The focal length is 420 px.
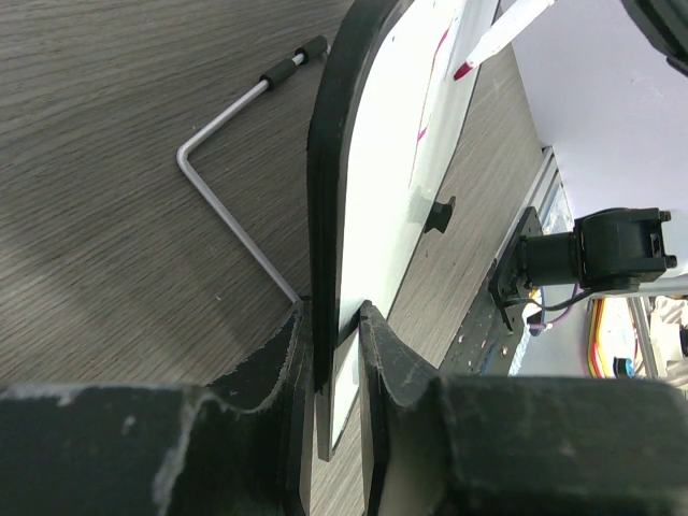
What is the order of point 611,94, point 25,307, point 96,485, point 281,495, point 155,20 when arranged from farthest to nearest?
point 611,94 → point 155,20 → point 25,307 → point 281,495 → point 96,485

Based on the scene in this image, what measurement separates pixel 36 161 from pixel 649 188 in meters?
0.815

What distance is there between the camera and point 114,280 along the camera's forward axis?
6.83 inches

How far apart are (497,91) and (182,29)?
0.463 meters

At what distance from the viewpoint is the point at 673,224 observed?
0.415 metres

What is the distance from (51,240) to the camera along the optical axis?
0.519 ft

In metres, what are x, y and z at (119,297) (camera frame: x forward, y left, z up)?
(0.174, 0.093, -0.015)

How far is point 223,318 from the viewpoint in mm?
209

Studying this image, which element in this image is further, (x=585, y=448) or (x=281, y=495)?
(x=281, y=495)

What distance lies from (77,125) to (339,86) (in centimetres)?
15.2

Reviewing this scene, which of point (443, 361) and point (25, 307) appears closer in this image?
point (25, 307)

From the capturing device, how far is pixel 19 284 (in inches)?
5.88

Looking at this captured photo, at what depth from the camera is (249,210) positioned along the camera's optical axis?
0.230 m

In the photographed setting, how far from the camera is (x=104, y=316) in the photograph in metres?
0.169

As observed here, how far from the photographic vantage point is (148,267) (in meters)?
0.185

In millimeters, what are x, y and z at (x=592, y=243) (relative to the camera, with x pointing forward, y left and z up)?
(448, -265, 18)

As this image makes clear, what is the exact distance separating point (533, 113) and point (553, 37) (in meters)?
0.112
